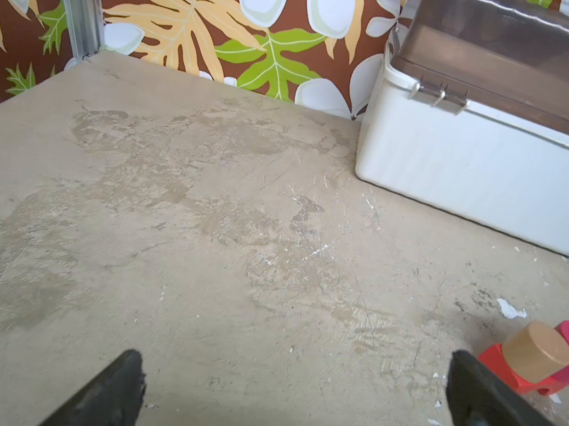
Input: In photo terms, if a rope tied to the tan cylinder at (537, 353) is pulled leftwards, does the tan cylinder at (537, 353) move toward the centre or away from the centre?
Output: toward the centre
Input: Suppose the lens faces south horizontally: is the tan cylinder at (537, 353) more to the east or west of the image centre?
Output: west
